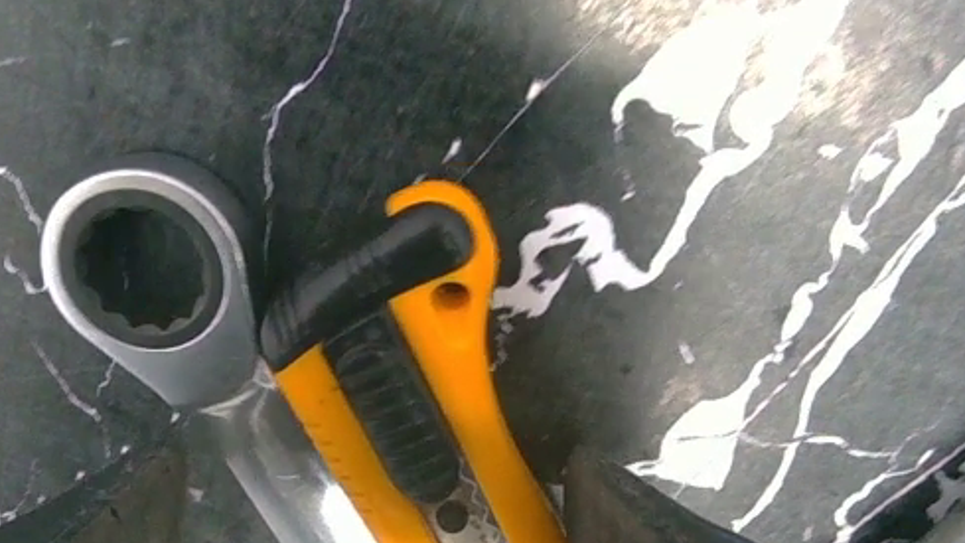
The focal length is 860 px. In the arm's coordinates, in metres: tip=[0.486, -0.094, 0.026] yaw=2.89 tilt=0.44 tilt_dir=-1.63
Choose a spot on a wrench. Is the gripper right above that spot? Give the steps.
Wrench: pixel (148, 277)
Going straight down, the gripper lands at: (369, 465)
Gap right in the image ≈ -0.037 m
Gap up in the image ≈ 0.033 m
Image right, in the arm's axes = (cos(yaw), sin(yaw)) = (cos(2.89), sin(2.89)) = (-0.969, 0.249)
Image up, in the arm's axes = (-sin(yaw), cos(yaw)) = (-0.249, -0.969)
Move = gap right × image right + gap up × image up = -0.037 × (-0.969, 0.249) + 0.033 × (-0.249, -0.969) = (0.028, -0.041) m
New position = tip + move = (0.486, -0.094) + (0.028, -0.041) = (0.514, -0.135) m
Length of the move = √(0.028² + (-0.041)²) = 0.050 m
Lined up (within 0.02 m)? 0.050 ≥ 0.02, so no
